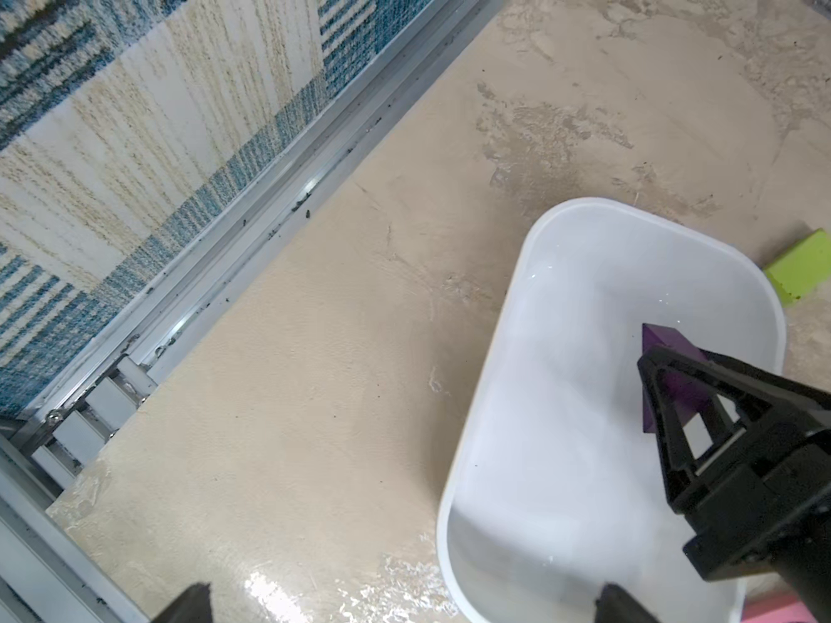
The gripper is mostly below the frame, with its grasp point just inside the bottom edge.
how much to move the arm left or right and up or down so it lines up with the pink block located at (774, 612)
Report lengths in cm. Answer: 23.2 centimetres right, 16.1 centimetres down.
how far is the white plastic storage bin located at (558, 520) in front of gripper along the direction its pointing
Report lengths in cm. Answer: ~14.4 centimetres.
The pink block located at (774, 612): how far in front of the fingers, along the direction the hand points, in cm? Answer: ~10.7 centimetres.
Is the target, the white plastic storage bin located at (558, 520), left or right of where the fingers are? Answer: Right.
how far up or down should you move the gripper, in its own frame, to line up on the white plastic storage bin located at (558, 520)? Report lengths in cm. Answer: 12.6 centimetres down.
